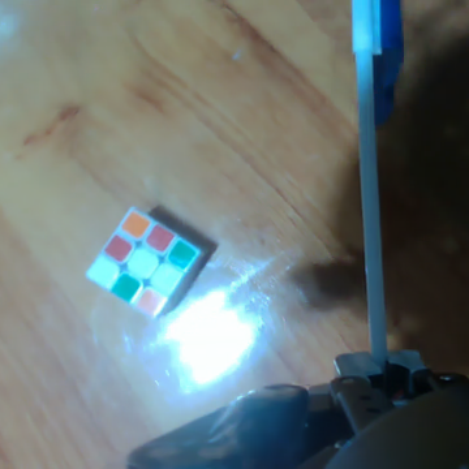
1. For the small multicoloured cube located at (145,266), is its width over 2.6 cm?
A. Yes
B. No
A
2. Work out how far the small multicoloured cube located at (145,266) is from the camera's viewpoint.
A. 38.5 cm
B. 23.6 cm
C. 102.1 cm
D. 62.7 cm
A
